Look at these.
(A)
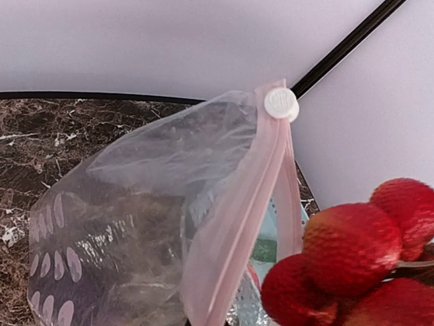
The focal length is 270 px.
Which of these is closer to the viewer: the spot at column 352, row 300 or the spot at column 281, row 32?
The spot at column 352, row 300

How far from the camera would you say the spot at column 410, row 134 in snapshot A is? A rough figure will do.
57 cm

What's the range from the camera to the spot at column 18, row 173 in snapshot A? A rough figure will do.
31 cm

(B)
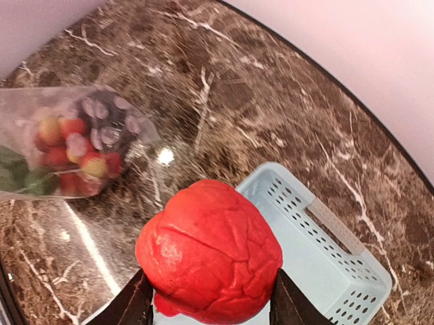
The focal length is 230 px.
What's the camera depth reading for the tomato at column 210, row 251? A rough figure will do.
7 cm

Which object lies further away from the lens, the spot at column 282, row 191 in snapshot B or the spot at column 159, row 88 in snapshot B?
The spot at column 159, row 88 in snapshot B

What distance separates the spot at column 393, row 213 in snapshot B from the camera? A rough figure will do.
28 cm

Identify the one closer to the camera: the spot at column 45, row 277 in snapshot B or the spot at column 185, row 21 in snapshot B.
The spot at column 45, row 277 in snapshot B

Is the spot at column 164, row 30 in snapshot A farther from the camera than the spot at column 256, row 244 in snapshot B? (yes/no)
Yes

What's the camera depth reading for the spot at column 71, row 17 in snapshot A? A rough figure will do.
33 cm

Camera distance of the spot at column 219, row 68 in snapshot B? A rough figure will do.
39 cm

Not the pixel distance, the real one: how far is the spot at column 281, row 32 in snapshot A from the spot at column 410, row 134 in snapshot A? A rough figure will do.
42 cm

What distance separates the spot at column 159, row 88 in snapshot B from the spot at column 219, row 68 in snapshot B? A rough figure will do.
11 cm

